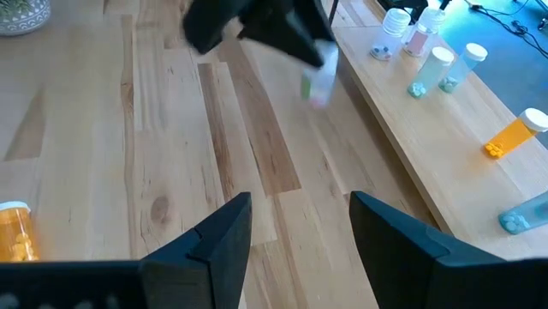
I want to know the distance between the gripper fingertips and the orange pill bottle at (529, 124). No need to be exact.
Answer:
30 cm
